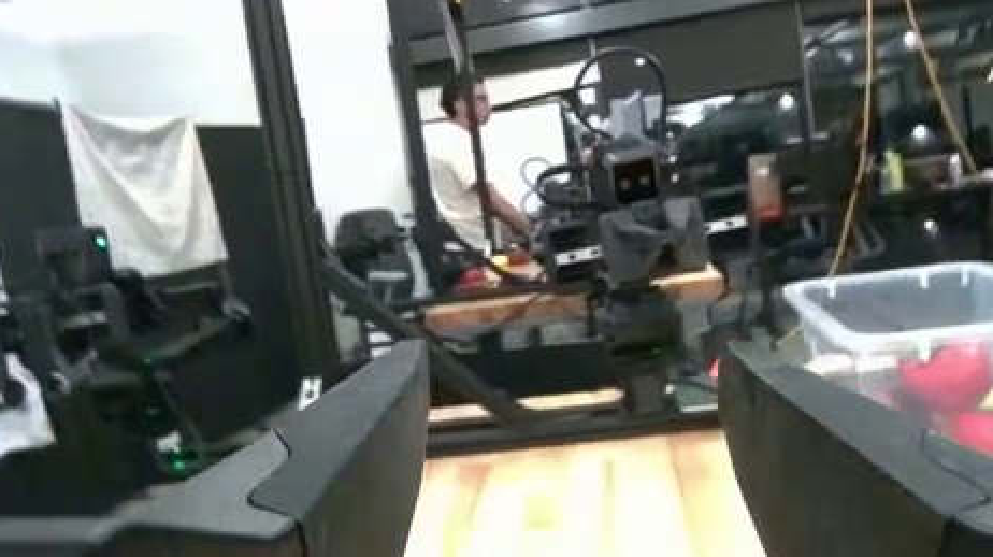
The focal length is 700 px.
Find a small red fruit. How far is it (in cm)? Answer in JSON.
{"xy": [946, 381], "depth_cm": 46.9}
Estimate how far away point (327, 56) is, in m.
3.736
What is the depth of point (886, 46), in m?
3.781
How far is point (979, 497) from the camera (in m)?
0.061
